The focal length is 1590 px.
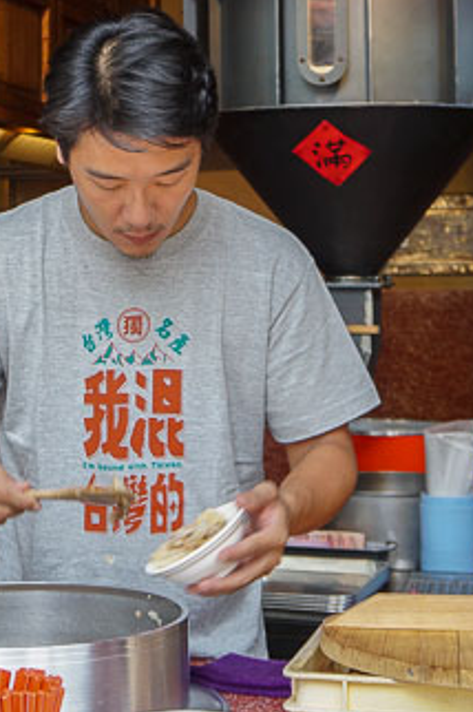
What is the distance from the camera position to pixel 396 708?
172cm

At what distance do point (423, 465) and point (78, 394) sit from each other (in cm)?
219

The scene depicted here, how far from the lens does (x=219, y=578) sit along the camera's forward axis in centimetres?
175

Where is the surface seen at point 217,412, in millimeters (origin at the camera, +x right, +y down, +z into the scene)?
(-25, 72, 2081)

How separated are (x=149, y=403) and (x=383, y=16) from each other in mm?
1785

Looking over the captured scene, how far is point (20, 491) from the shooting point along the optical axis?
5.83 feet

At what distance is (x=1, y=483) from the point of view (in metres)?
1.78

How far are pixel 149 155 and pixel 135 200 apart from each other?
7cm

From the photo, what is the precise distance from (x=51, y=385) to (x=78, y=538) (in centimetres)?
20

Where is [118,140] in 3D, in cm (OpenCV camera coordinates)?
(-14, -26, 190)

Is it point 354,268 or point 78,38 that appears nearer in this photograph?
point 78,38

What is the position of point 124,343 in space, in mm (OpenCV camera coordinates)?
(-146, -16, 2090)

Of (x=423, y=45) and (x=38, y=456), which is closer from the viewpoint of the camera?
(x=38, y=456)

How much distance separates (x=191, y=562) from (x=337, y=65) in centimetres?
213

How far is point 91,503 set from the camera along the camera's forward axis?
6.53 feet

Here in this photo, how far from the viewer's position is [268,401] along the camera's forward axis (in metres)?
2.16

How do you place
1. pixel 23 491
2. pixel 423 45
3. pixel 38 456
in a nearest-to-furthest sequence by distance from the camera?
pixel 23 491, pixel 38 456, pixel 423 45

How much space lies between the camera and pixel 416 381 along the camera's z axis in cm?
518

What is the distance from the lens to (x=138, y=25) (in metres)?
1.92

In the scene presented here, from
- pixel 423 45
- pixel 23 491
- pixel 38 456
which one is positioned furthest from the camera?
pixel 423 45

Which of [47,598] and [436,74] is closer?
[47,598]

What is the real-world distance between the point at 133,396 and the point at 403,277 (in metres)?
4.03

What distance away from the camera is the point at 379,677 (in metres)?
1.71
